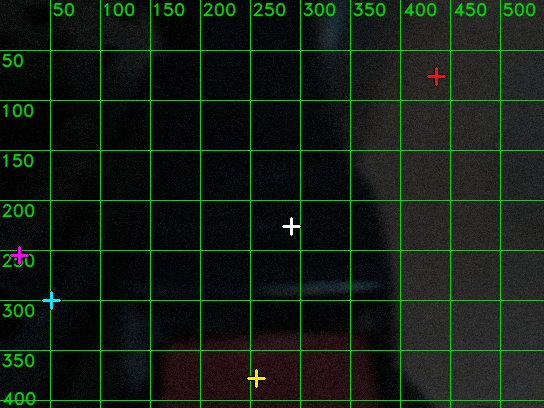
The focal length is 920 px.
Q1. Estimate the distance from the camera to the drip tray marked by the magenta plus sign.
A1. Approximately 0.232 metres.

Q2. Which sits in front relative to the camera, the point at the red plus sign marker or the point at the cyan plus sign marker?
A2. The point at the cyan plus sign marker is in front.

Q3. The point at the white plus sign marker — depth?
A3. Somewhere near 0.092 metres.

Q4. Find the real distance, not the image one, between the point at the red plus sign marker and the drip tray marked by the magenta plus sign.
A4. Roughly 0.206 metres in a straight line.

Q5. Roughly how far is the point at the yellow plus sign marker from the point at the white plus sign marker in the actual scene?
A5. I'd say 0.017 metres.

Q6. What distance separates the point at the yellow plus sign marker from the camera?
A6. 0.083 metres or so.

